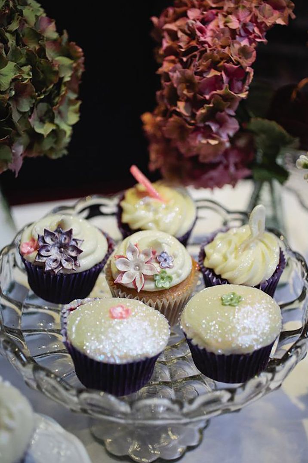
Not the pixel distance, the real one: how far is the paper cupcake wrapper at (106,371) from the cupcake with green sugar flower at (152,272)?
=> 9.2 cm
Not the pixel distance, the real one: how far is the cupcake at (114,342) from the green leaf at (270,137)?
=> 25.0 cm
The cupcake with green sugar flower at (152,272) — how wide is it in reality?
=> 6.6 cm
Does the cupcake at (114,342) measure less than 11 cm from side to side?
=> yes
